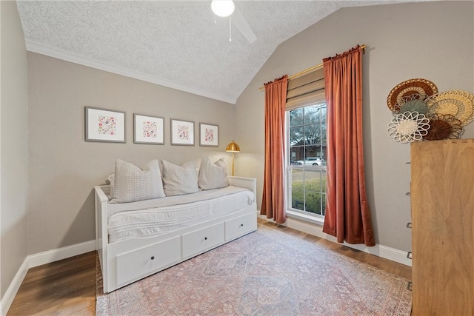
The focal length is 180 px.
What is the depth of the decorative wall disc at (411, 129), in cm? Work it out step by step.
Opposite edges: (387, 126), (430, 126)
True size ≈ 31.6 cm
Size in the image = 430 - 387 = 43 px
Distance from the camera = focal length × true size / size in the image = 180 × 31.6 / 43 = 132.3 cm
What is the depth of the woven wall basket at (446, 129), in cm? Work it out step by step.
Opposite edges: (428, 129), (464, 129)
True size ≈ 26.7 cm
Size in the image = 464 - 428 = 36 px
Distance from the camera = focal length × true size / size in the image = 180 × 26.7 / 36 = 133.5 cm
